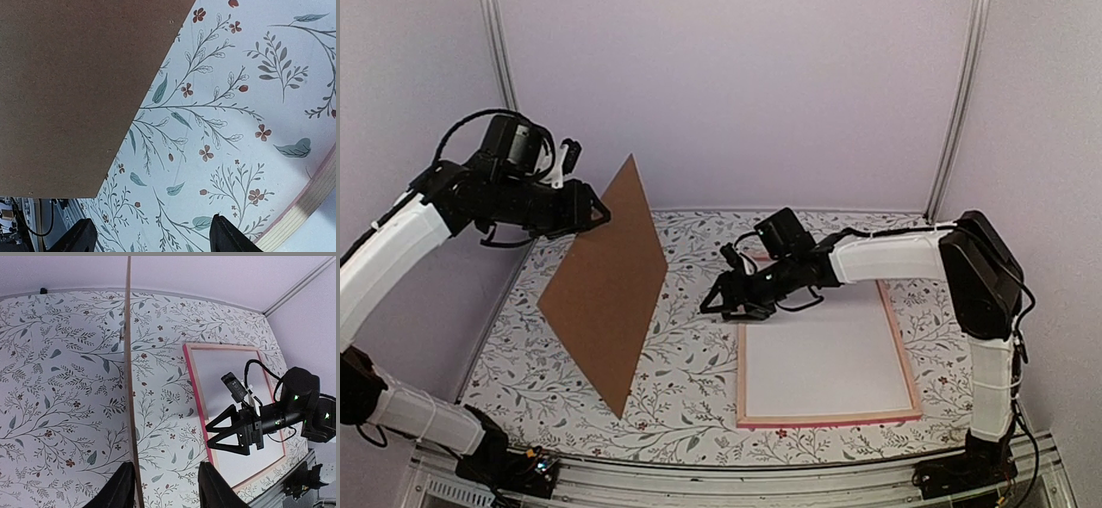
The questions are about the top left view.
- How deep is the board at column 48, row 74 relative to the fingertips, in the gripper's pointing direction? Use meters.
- 0.102 m
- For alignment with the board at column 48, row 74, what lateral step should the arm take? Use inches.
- left by 3.6 in
